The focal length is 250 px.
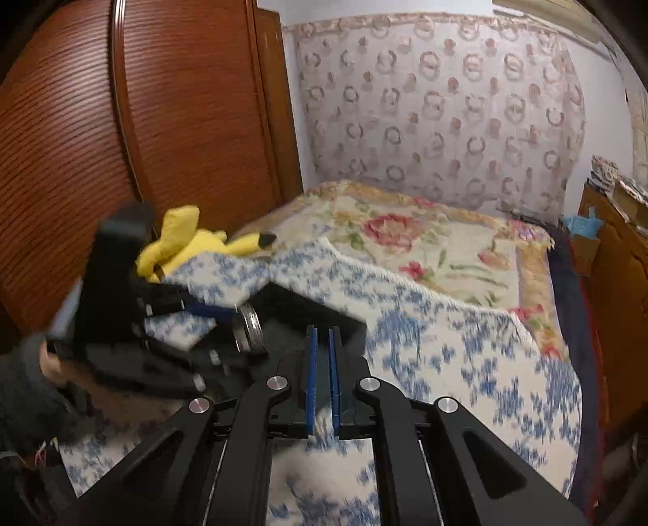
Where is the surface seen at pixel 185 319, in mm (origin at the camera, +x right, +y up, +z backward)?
(-206, -69, -330)

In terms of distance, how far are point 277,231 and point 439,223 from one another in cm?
71.8

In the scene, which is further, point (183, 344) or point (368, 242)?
point (368, 242)

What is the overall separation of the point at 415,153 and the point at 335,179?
2.590ft

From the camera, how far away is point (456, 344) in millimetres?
247

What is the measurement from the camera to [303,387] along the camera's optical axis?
7.5cm

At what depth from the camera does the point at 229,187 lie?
1046mm

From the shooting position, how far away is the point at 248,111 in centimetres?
98.6

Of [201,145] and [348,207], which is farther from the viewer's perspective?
[348,207]

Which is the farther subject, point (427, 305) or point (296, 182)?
point (296, 182)

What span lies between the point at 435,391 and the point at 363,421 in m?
0.19

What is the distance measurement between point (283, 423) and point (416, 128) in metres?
2.00

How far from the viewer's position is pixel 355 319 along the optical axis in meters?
0.23

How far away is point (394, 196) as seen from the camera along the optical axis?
1.27 metres

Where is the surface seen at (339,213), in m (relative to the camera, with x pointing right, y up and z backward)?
(0.082, 0.279, -1.155)

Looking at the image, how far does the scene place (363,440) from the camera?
0.18 m

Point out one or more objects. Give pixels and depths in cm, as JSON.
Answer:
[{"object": "yellow plush", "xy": [190, 239], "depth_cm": 65.6}]

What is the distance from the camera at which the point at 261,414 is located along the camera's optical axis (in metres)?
0.06
